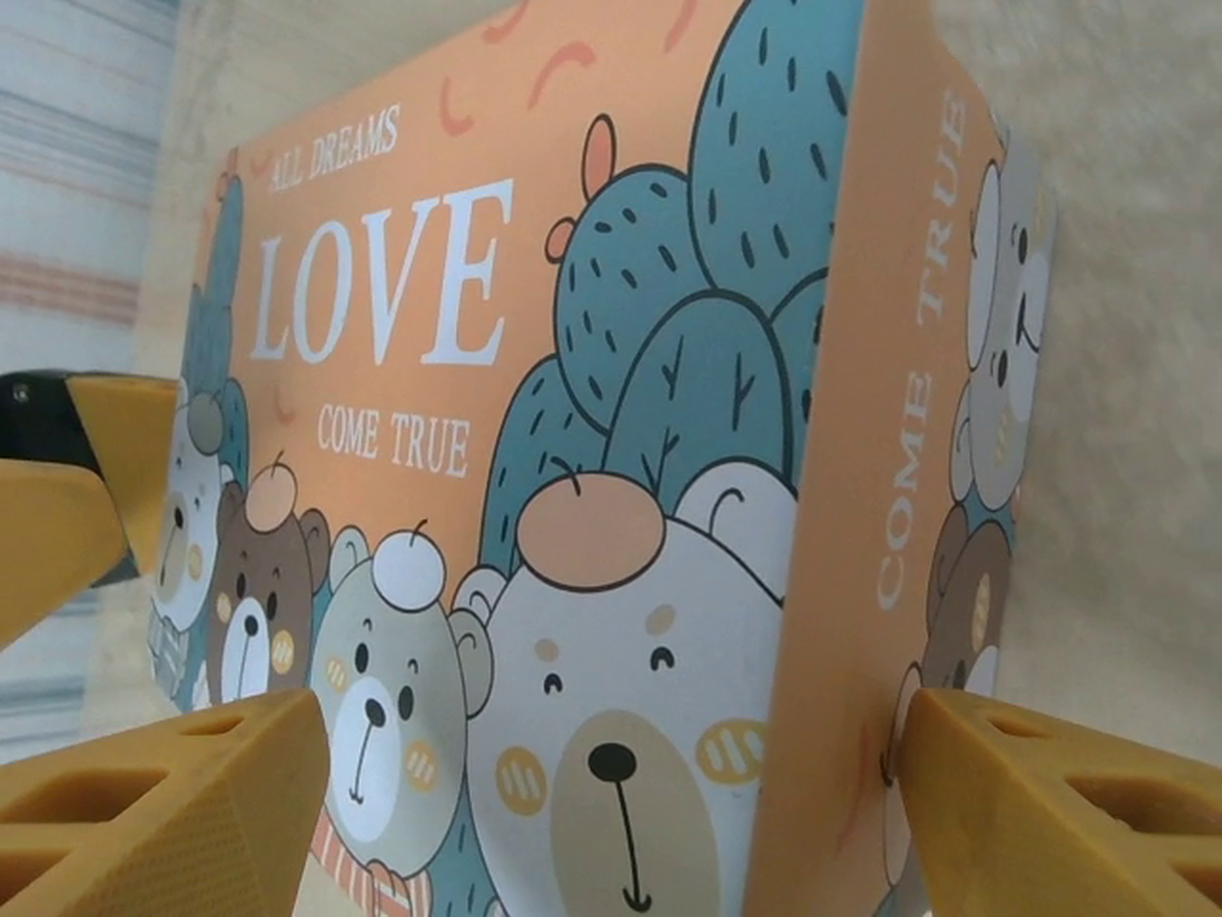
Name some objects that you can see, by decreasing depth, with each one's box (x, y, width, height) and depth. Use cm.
1. striped white cloth: [0, 592, 97, 172], 55.6 cm
2. striped white cloth: [0, 0, 178, 371], 51.3 cm

